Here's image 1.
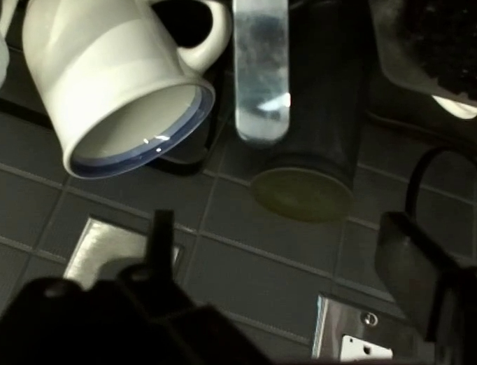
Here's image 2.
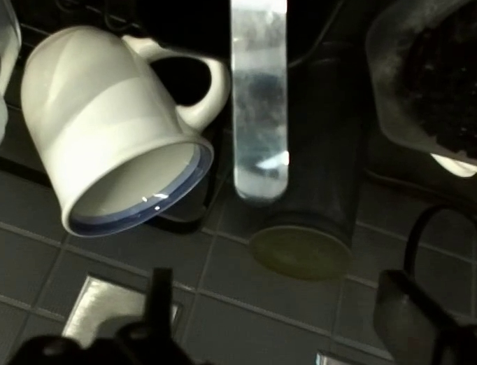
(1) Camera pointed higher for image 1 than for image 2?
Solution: no
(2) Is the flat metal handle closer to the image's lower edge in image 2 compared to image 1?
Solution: yes
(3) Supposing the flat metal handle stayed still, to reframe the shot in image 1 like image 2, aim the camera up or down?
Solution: up
